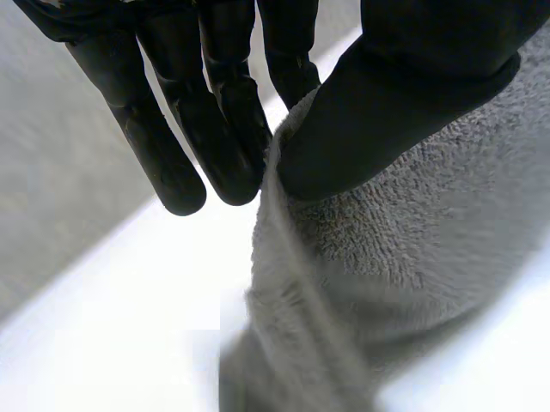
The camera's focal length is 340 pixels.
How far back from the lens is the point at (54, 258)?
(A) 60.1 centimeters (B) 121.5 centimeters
A

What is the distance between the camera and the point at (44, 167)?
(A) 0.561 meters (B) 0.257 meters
A

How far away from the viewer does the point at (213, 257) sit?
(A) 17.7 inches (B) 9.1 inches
A

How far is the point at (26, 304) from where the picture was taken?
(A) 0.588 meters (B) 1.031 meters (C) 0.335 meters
A

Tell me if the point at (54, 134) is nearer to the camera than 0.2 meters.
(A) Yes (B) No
B

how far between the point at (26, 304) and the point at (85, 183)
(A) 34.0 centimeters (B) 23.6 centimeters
B

